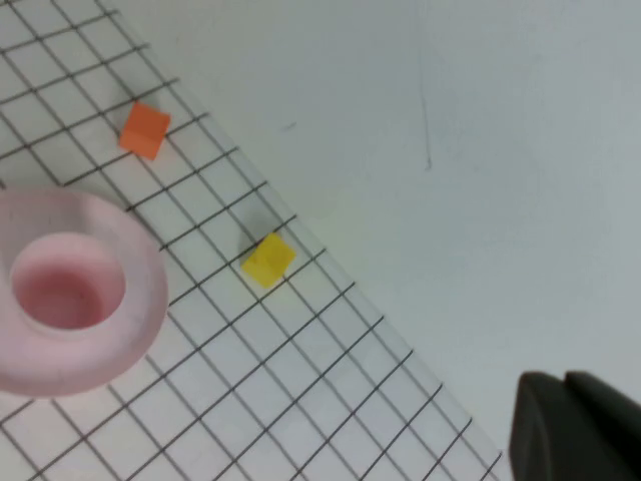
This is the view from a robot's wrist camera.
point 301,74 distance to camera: 0.552 metres
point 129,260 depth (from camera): 0.570 metres
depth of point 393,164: 0.535 metres
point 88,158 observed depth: 0.588 metres
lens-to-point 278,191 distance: 0.664 metres
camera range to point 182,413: 0.533 metres
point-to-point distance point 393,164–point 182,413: 0.286 metres
